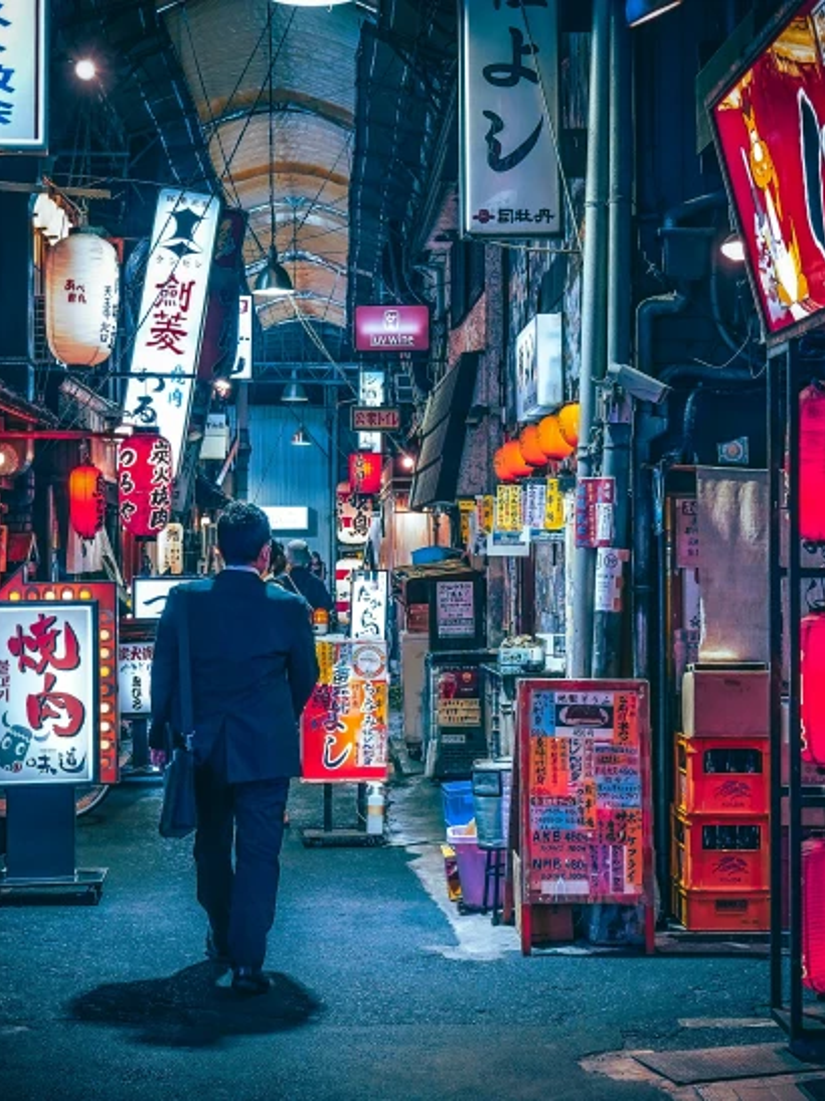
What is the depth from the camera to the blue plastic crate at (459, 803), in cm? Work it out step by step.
Opposite edges: (456, 780), (456, 826)
True span across the line of sight ≈ 35.9 cm
Span in pixels = 826 - 780 = 46 px
Focal length ≈ 1580 px
Distance = focal length · true span / span in pixels = 1580 · 35.9 / 46 = 1233.1 cm
